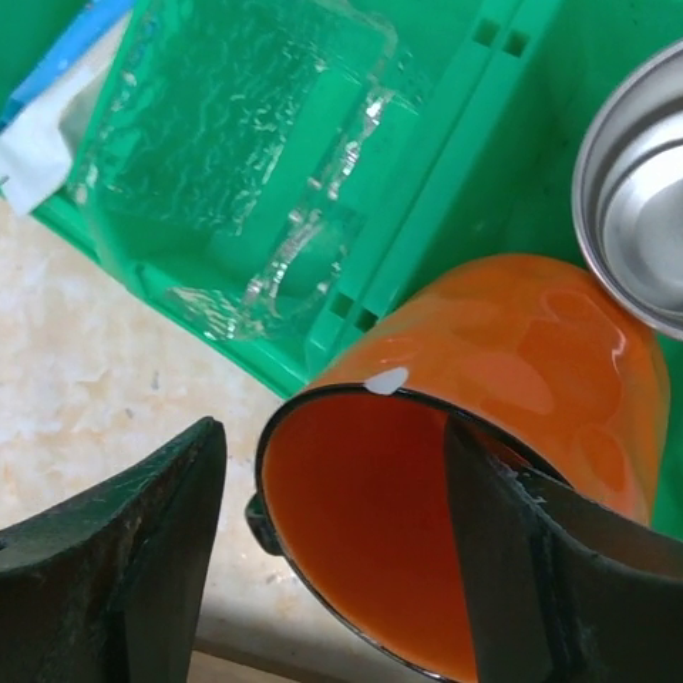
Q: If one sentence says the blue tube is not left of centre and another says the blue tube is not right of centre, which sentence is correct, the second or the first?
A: the second
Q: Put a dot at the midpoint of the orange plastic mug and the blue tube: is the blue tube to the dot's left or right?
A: left
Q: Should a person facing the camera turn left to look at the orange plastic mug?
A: yes
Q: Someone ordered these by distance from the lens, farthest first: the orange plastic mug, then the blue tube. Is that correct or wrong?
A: wrong
